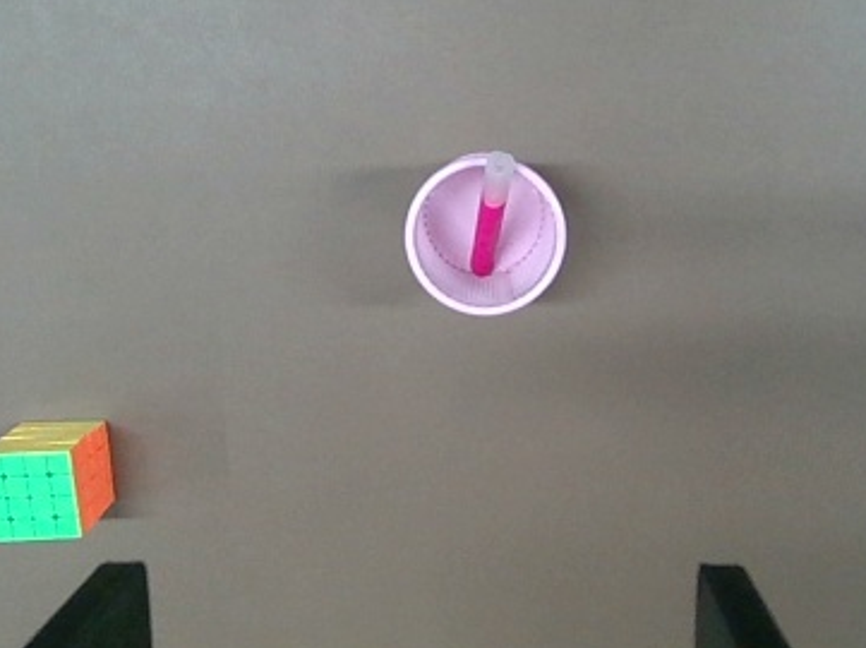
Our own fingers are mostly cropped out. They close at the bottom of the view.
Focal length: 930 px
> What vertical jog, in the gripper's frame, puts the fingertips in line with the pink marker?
up by 3 inches
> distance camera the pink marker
20 inches
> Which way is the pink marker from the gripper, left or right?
right
